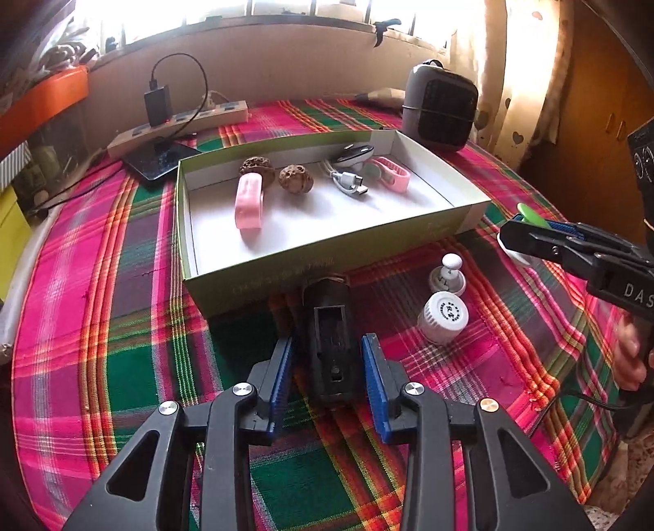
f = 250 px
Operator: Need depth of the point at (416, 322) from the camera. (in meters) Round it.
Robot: 0.14 meters
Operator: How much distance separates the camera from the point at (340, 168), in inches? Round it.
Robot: 9 inches
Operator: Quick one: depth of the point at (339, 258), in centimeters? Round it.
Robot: 14 centimeters
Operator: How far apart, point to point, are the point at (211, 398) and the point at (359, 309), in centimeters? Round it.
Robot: 10 centimeters
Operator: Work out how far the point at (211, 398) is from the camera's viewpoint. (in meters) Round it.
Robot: 0.11 meters
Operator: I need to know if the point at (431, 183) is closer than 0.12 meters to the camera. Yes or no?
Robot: no
